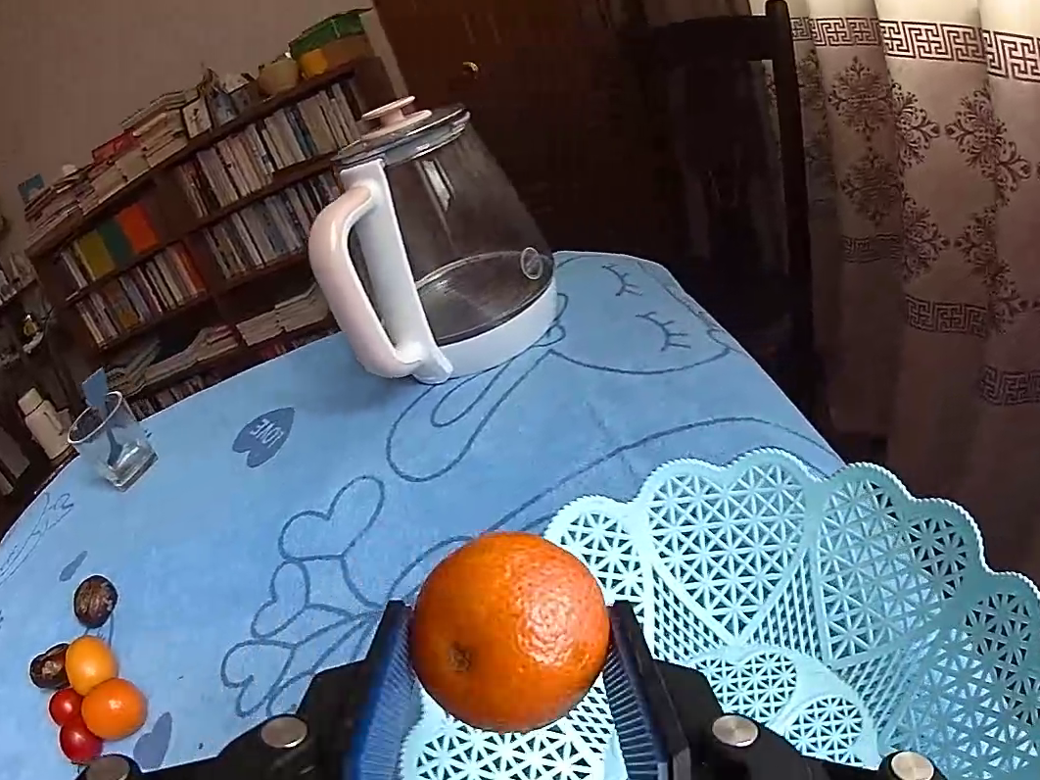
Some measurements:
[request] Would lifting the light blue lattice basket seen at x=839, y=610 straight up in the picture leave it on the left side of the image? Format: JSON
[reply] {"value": "no"}
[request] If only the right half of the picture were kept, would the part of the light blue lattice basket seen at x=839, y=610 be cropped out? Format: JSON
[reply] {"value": "no"}
